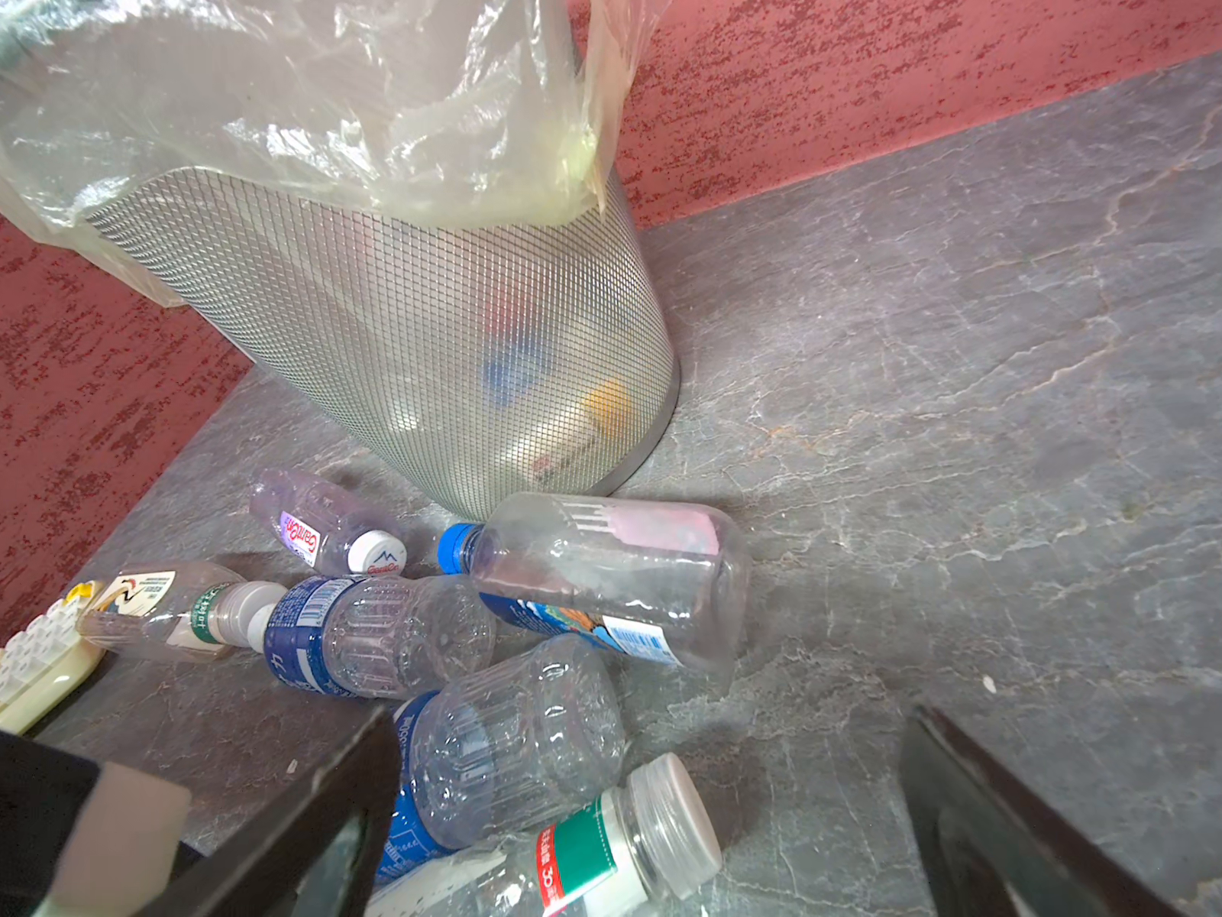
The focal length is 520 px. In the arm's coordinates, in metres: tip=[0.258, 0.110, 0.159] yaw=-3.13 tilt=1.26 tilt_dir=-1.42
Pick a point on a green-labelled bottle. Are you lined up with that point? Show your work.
Green-labelled bottle: at (593, 857)
Going straight down, the gripper lands at: (792, 858)
Gap right in the image ≈ -0.060 m
Gap up in the image ≈ -0.001 m
Image right, in the arm's axes = (cos(yaw), sin(yaw)) = (cos(-3.13), sin(-3.13)) = (-1.000, -0.012)
Image up, in the arm's axes = (-sin(yaw), cos(yaw)) = (0.012, -1.000)
Move = gap right × image right + gap up × image up = -0.060 × (-1.000, -0.012) + (-0.001) × (0.012, -1.000) = (0.060, 0.002) m
New position = tip + move = (0.258, 0.110) + (0.060, 0.002) = (0.318, 0.112) m
Distance to move = √(0.060² + 0.002²) = 0.060 m
Lined up (within 0.02 m)? 0.060 ≥ 0.02, so no
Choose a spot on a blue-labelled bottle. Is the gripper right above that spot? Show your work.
Blue-labelled bottle: at (506, 739)
Going straight down, the gripper lands at: (792, 858)
Gap right in the image ≈ -0.096 m
Gap up in the image ≈ 0.034 m
Image right, in the arm's axes = (cos(yaw), sin(yaw)) = (cos(-3.13), sin(-3.13)) = (-1.000, -0.012)
Image up, in the arm's axes = (-sin(yaw), cos(yaw)) = (0.012, -1.000)
Move = gap right × image right + gap up × image up = -0.096 × (-1.000, -0.012) + 0.034 × (0.012, -1.000) = (0.096, -0.033) m
New position = tip + move = (0.258, 0.110) + (0.096, -0.033) = (0.354, 0.077) m
Distance to move = √(0.096² + (-0.033)²) = 0.102 m
Lined up (within 0.02 m)? 0.102 ≥ 0.02, so no
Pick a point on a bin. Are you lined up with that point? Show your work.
Bin: at (434, 332)
Going straight down, the gripper lands at: (792, 858)
Gap right in the image ≈ -0.101 m
Gap up in the image ≈ 0.172 m
Image right, in the arm's axes = (cos(yaw), sin(yaw)) = (cos(-3.13), sin(-3.13)) = (-1.000, -0.012)
Image up, in the arm's axes = (-sin(yaw), cos(yaw)) = (0.012, -1.000)
Move = gap right × image right + gap up × image up = -0.101 × (-1.000, -0.012) + 0.172 × (0.012, -1.000) = (0.103, -0.171) m
New position = tip + move = (0.258, 0.110) + (0.103, -0.171) = (0.361, -0.061) m
Distance to move = √(0.103² + (-0.171)²) = 0.200 m
Lined up (within 0.02 m)? 0.200 ≥ 0.02, so no
